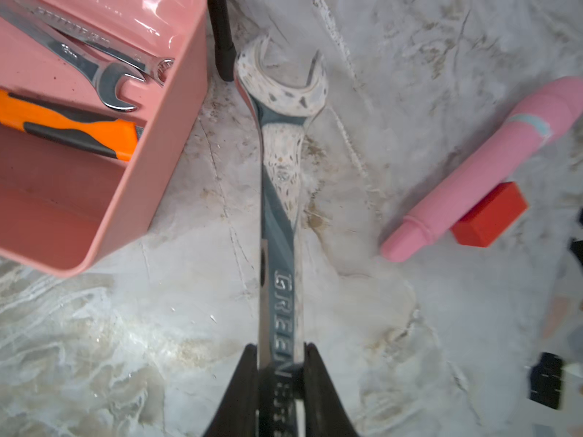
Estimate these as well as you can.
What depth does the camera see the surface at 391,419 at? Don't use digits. twenty-four centimetres
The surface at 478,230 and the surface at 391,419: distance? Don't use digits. eighteen centimetres
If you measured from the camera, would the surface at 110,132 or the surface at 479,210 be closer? the surface at 110,132
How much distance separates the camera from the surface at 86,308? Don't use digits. nineteen centimetres
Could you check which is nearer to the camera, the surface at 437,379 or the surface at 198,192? the surface at 198,192
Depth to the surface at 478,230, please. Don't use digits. twenty-two centimetres
